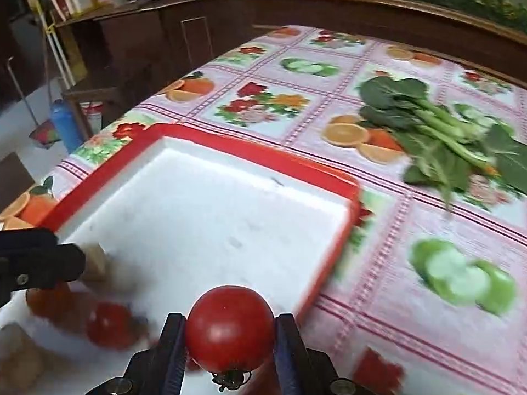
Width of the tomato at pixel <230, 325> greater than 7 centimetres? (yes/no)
no
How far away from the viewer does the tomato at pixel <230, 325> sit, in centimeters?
10.7
